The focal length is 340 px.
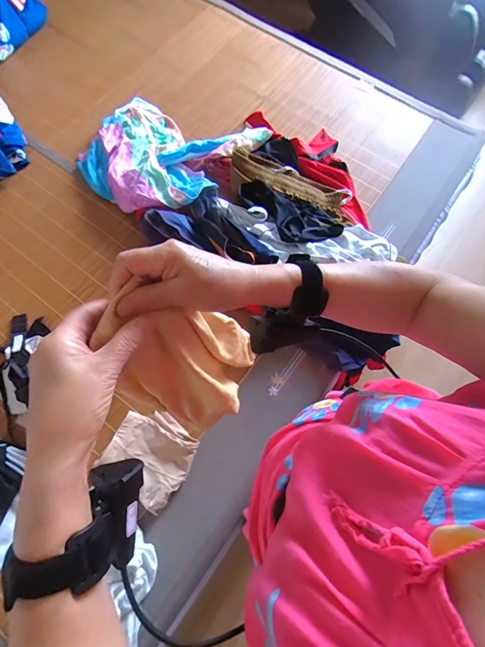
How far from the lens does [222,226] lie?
0.885 metres

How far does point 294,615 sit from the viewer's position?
8.37 inches

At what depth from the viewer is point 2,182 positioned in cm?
101.1

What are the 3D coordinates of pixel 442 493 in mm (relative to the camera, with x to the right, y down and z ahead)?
(118, 100, 199)

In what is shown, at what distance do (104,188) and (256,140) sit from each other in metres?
0.470

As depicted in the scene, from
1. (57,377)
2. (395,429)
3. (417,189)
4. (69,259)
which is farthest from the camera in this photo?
(417,189)

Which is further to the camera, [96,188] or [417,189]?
[417,189]

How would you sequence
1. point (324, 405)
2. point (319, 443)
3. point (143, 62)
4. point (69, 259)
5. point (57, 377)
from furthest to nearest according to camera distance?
point (143, 62), point (69, 259), point (324, 405), point (319, 443), point (57, 377)

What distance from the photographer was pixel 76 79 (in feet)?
4.412

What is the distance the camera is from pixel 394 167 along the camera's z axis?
1063mm

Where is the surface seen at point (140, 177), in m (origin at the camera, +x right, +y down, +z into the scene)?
(-0.278, -0.399, 0.917)

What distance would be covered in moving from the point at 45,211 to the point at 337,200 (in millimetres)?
835

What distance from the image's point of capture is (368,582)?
197 mm

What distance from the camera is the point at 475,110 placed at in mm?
2043

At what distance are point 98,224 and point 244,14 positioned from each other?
1054 mm

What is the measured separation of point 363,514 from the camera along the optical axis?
0.757 feet

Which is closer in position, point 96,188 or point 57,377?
point 57,377

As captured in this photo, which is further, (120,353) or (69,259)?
(69,259)

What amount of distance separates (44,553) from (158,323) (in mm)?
168

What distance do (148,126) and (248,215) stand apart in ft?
1.603

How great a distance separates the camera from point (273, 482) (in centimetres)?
42.3

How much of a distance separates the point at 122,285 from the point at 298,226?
2.201ft

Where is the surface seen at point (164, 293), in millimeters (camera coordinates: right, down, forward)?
(-63, -24, 270)
